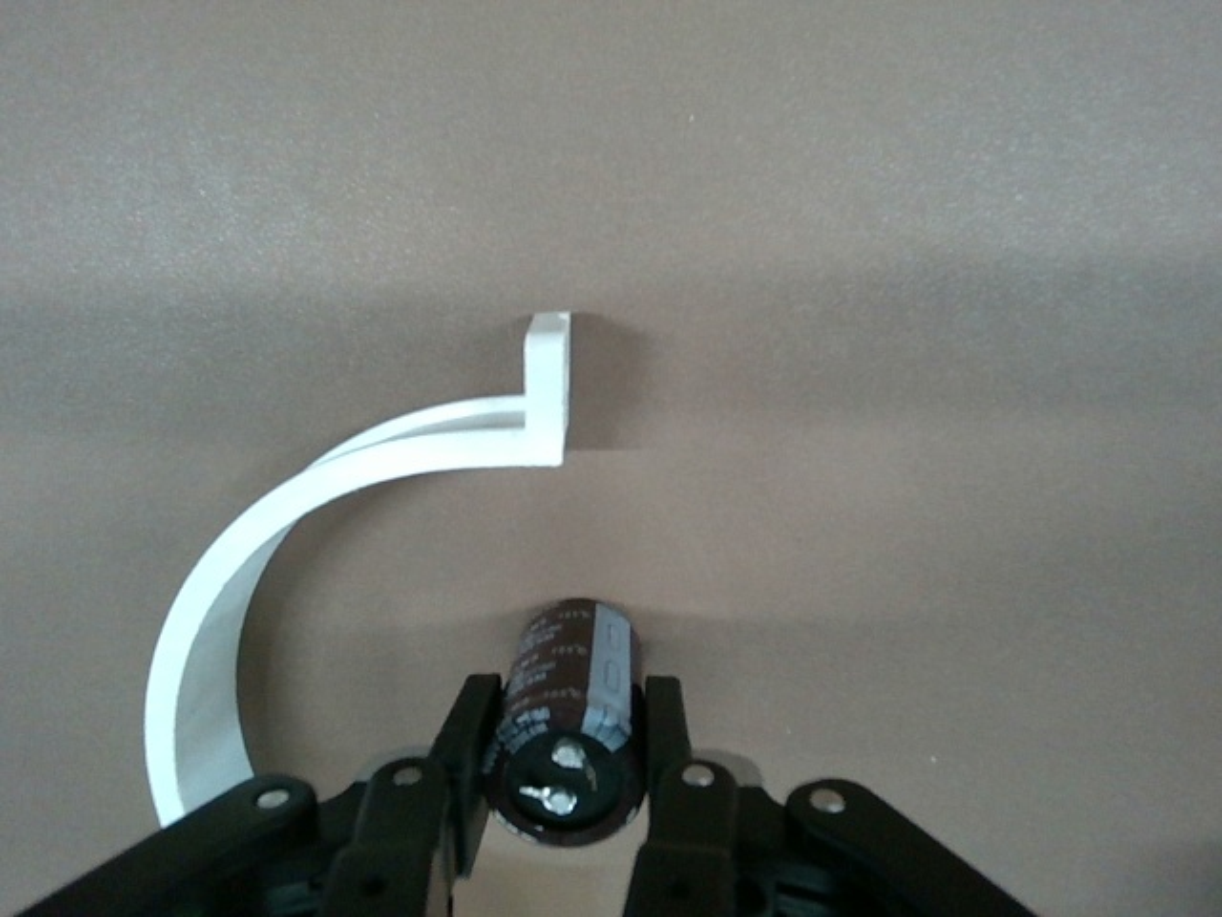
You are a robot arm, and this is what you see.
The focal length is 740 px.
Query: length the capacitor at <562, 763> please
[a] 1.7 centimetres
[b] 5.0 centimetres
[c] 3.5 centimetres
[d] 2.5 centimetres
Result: [b]
